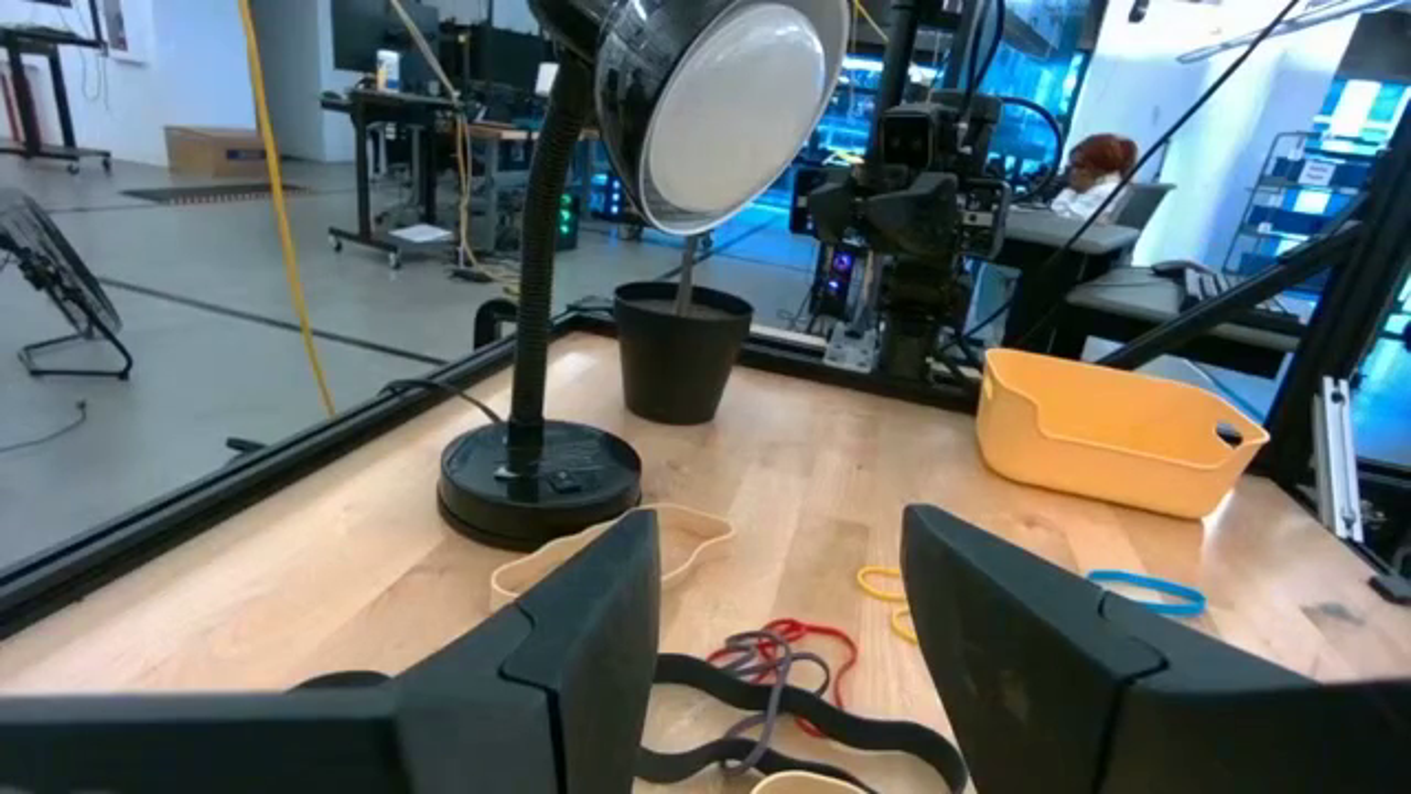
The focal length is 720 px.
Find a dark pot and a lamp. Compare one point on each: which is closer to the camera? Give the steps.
Dark pot: at (677, 349), depth ≈ 56.3 cm
Lamp: at (702, 73), depth ≈ 28.0 cm
Comparison: 28.0 < 56.3
Closer: lamp
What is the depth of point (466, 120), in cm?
399.1
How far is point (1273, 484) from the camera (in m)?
0.669
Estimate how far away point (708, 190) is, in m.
0.328
